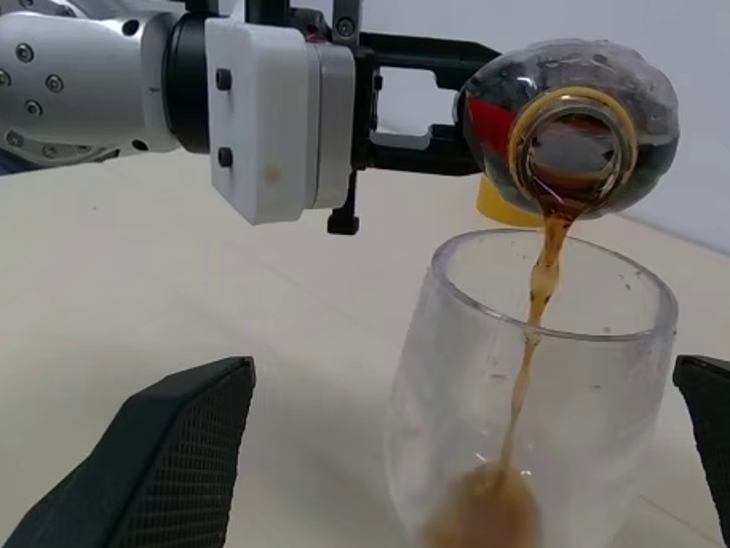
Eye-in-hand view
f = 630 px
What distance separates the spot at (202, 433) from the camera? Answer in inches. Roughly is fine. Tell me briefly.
3 inches.
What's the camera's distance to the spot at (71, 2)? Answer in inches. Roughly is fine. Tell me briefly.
The depth is 8 inches.
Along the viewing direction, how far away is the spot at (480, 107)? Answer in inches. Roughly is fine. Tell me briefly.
The depth is 7 inches.
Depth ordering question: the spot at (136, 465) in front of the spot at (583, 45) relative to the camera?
yes
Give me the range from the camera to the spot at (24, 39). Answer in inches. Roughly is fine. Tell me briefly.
8 inches from the camera.
